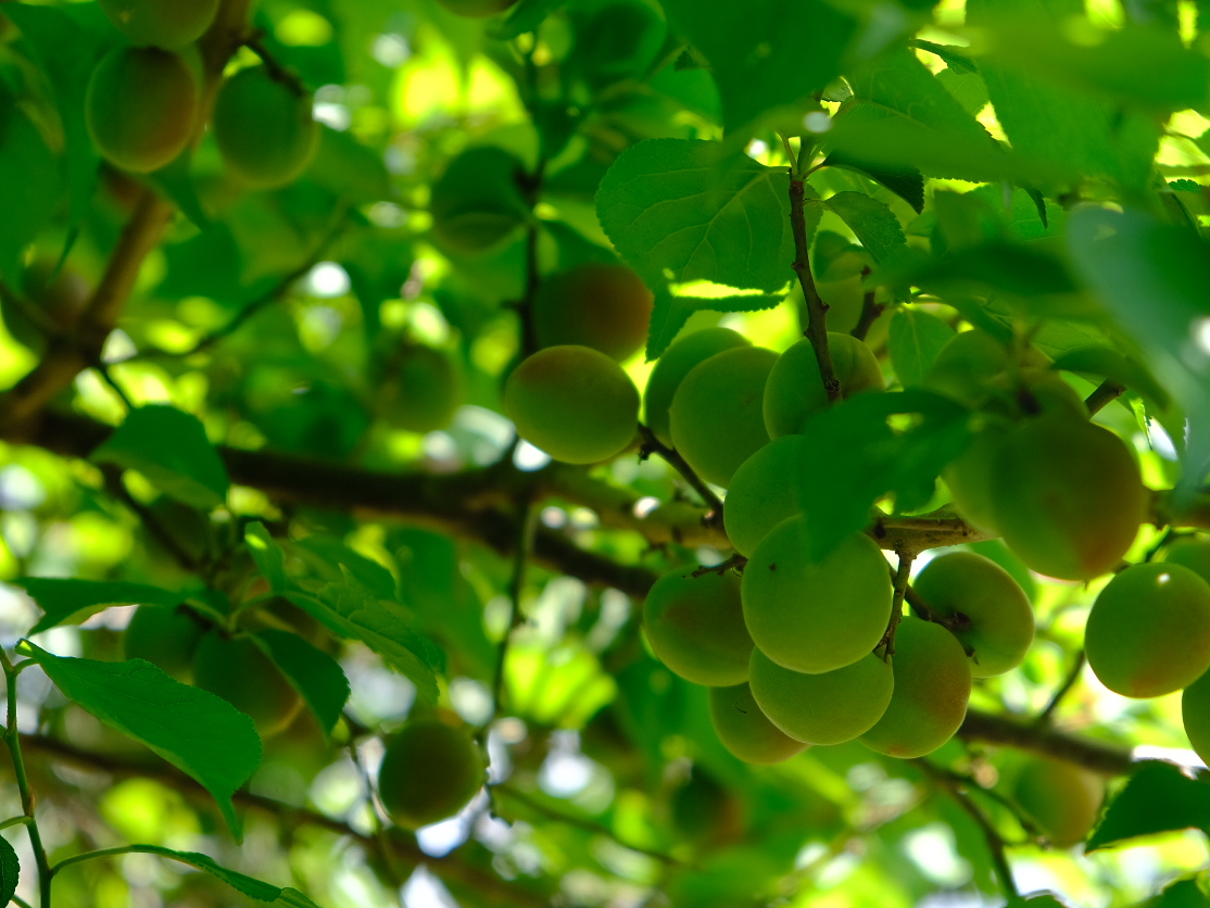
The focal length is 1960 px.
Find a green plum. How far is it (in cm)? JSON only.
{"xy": [816, 600], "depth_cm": 41.1}
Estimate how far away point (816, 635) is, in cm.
41.5
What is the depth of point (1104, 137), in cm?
39.2
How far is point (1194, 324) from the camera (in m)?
0.286
